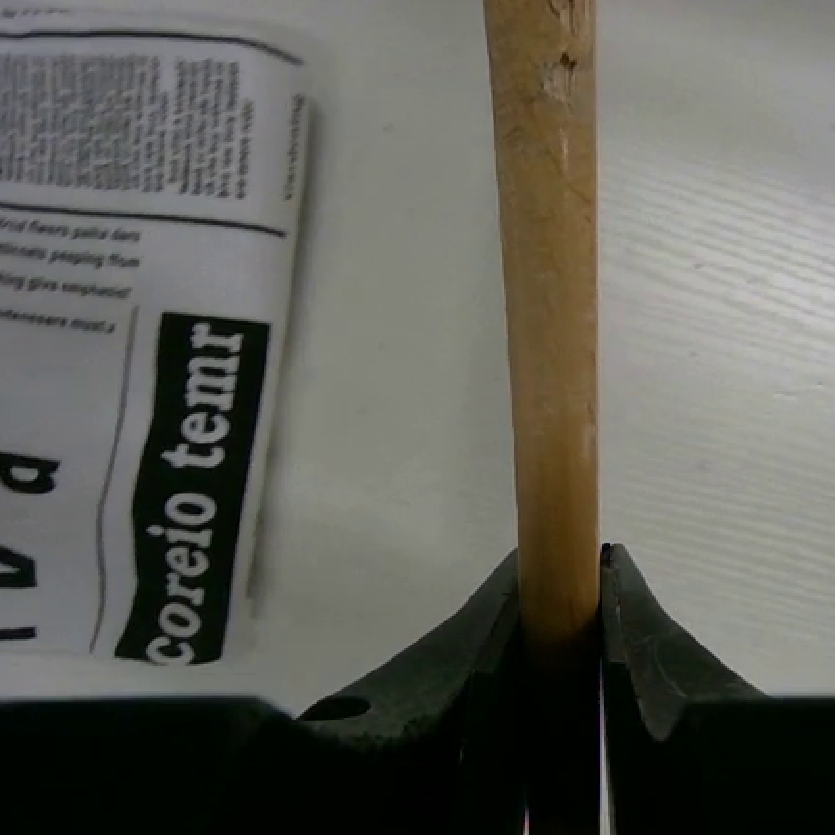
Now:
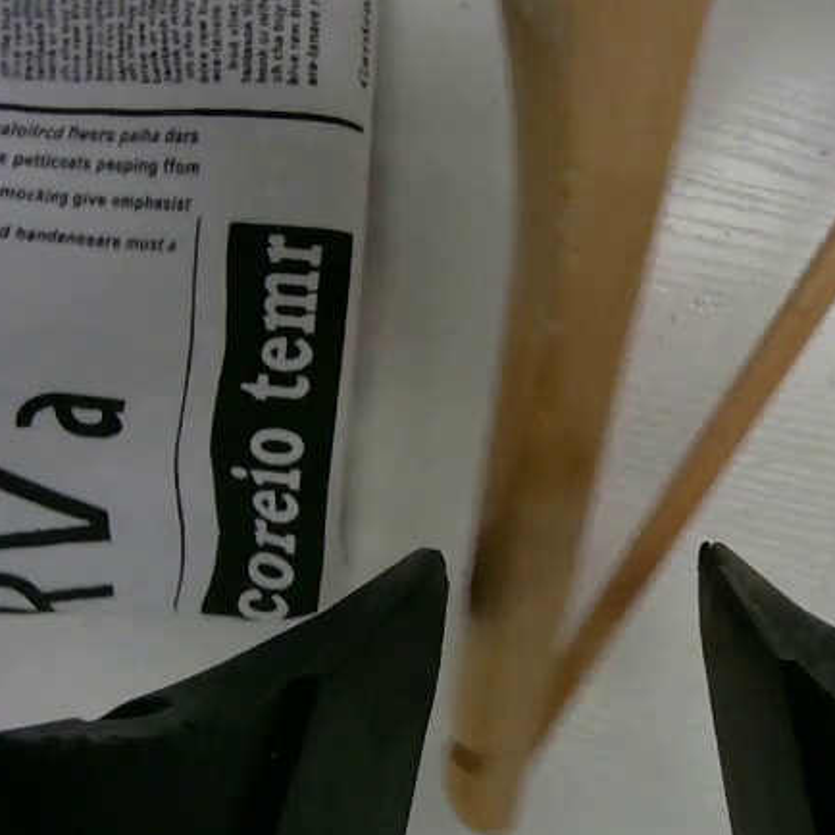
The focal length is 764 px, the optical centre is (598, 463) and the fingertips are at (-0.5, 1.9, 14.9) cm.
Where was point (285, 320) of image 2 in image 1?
[205, 398]
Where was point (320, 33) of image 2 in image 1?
[249, 155]
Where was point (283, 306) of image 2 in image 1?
[204, 386]
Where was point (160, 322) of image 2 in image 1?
[96, 394]
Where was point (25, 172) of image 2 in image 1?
out of view
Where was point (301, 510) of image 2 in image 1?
[210, 566]
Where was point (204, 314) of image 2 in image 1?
[134, 389]
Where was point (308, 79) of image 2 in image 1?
[237, 193]
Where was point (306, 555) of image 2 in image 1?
[213, 606]
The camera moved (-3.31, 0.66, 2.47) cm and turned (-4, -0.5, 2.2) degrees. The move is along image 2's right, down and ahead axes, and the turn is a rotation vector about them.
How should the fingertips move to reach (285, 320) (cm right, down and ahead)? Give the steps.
Match in image 1: (205, 398)
Lens distortion: small
With the camera's turn undone = (205, 398) rotated by (4, 0.5, -2.2) degrees = (207, 359)
Disparity in x = 207 - 285 = -78 px
Pixels from centre = 207 - 598 = -391 px
Depth = (focal length * move right - pixels from centre * move ahead) / disparity = (764 * (-3.31) - (-391) * 2.47) / (-78) = (-2528.84 - (-965.77)) / (-78) = -1563.07 / (-78) = 20.0 cm
Right of the camera = (x - centre x) * depth / focal length = (285 - 598) * 20.0 / 764 = -8.2 cm
Down from the camera = (y - centre y) * depth / focal length = (320 - 463) * 20.0 / 764 = -3.7 cm
Offset = (right, down, depth) - fingertips = (-8.2, -3.7, 20.0) - (-0.5, 1.9, 14.9) = (-7.7, -5.6, 5.1) cm
Is that point where the fingertips would close? no
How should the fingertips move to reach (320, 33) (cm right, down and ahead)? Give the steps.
Match in image 1: (249, 155)
Lens distortion: small
With the camera's turn undone = (249, 155) rotated by (4, 0.5, -2.2) degrees = (234, 107)
Disparity in x = 234 - 320 = -86 px
Pixels from centre = 234 - 598 = -364 px
Depth = (focal length * move right - pixels from centre * move ahead) / disparity = (764 * (-3.31) - (-364) * 2.47) / (-86) = (-2528.84 - (-899.08)) / (-86) = -1629.76 / (-86) = 19.0 cm
Right of the camera = (x - centre x) * depth / focal length = (320 - 598) * 19.0 / 764 = -6.9 cm
Down from the camera = (y - centre y) * depth / focal length = (33 - 463) * 19.0 / 764 = -10.7 cm
Offset = (right, down, depth) - fingertips = (-6.9, -10.7, 19.0) - (-0.5, 1.9, 14.9) = (-6.4, -12.6, 4.1) cm
Is that point where the fingertips would close? no
